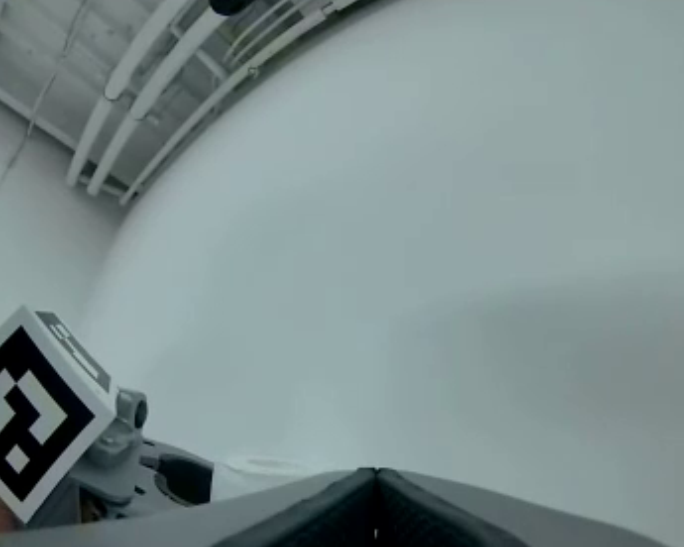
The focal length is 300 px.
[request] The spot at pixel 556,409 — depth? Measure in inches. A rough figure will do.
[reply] 5 in.
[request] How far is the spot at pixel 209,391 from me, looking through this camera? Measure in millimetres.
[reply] 347 mm.
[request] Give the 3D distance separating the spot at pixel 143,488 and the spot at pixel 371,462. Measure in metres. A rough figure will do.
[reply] 0.14 m.
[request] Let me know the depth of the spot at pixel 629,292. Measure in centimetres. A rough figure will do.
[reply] 14 cm.
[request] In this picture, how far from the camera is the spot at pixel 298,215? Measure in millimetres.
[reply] 412 mm.
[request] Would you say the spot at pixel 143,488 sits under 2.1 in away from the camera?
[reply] Nope.
